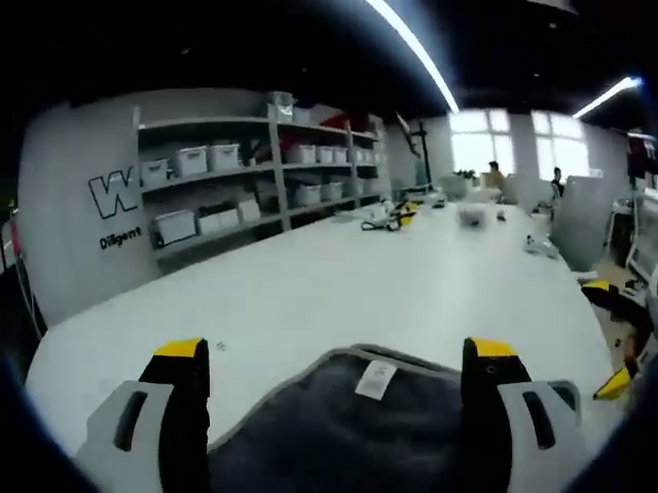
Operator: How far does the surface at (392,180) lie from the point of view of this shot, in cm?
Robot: 561.0 cm
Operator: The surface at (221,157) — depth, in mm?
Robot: 1789 mm
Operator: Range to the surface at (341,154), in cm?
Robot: 348.3 cm
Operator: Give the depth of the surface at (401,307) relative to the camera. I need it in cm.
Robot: 35.8 cm
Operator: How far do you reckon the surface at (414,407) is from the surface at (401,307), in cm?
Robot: 20.7 cm
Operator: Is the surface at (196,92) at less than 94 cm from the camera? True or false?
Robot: false
